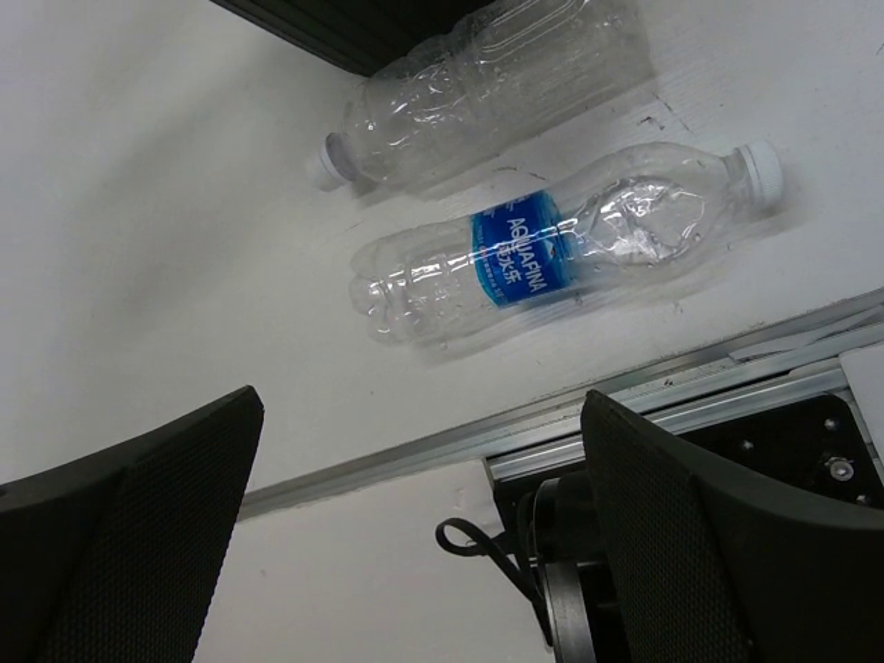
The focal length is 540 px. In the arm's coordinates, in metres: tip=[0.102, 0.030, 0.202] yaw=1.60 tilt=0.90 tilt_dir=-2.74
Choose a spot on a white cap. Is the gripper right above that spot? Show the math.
White cap: pixel (763, 162)
Where the gripper would land: (567, 347)
Offset right in the image ≈ 0.097 m
Offset up in the image ≈ 0.092 m
Image right, in the arm's axes = (cos(yaw), sin(yaw)) = (cos(1.60), sin(1.60)) = (-0.029, 1.000)
Image up, in the arm's axes = (-sin(yaw), cos(yaw)) = (-1.000, -0.029)
Move = offset right · image right + offset up · image up = 0.097 · (-0.029, 1.000) + 0.092 · (-1.000, -0.029) = (-0.095, 0.094) m
New position = tip + move = (0.102, 0.030) + (-0.095, 0.094) = (0.007, 0.124) m
Distance to move = √((-0.095)² + 0.094²) = 0.134 m
Lined up (within 0.02 m)? 0.134 ≥ 0.02, so no
